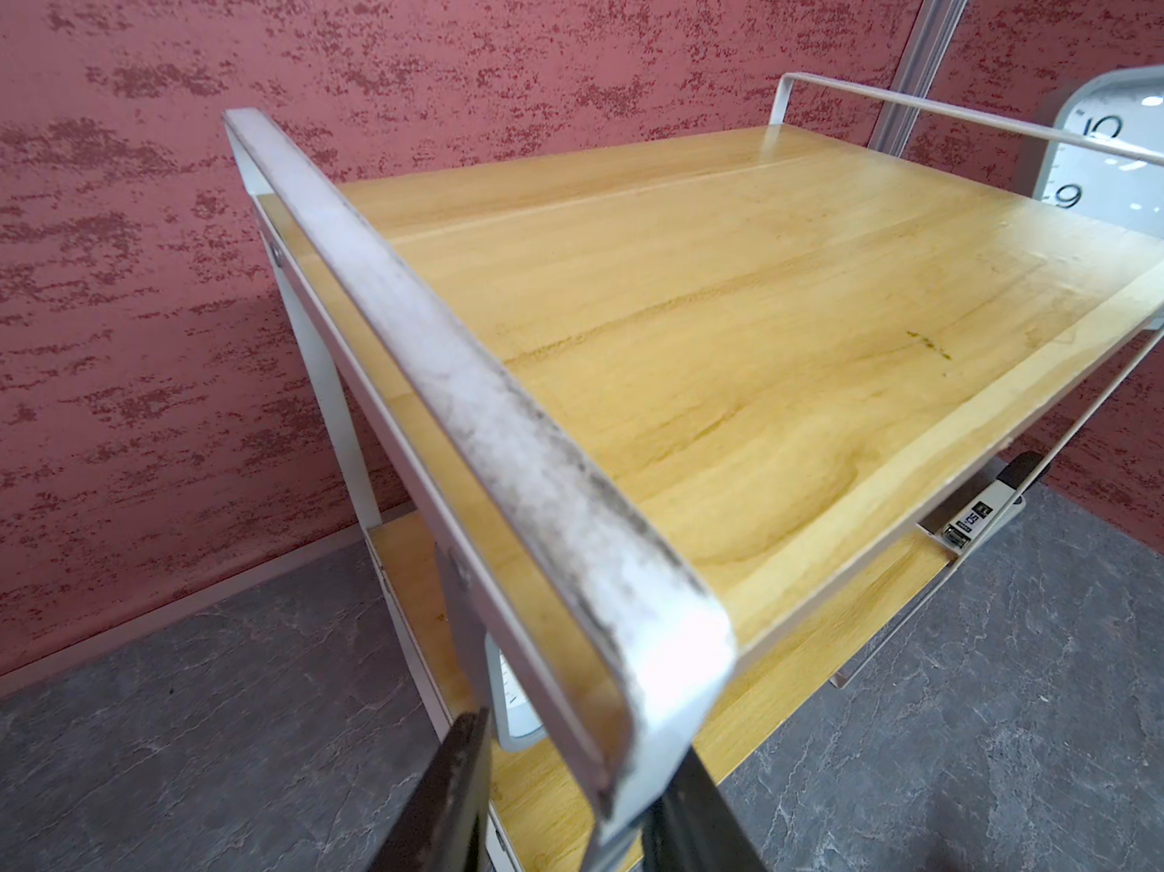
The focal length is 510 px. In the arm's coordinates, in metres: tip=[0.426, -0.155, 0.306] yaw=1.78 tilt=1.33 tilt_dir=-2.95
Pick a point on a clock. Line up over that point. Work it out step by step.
Clock: pixel (1161, 110)
Where the gripper would land: (563, 731)
Offset right in the image ≈ 0.262 m
Offset up in the image ≈ 0.219 m
Image right, in the arm's axes = (cos(yaw), sin(yaw)) = (cos(1.78), sin(1.78)) = (-0.208, 0.978)
Image up, in the arm's axes = (-sin(yaw), cos(yaw)) = (-0.978, -0.208)
Move = offset right · image right + offset up · image up = 0.262 · (-0.208, 0.978) + 0.219 · (-0.978, -0.208) = (-0.269, 0.211) m
New position = tip + move = (0.426, -0.155) + (-0.269, 0.211) = (0.157, 0.056) m
Length of the move = √((-0.269)² + 0.211²) = 0.342 m
Lined up to begin with (within 0.02 m)? 0.342 ≥ 0.02, so no
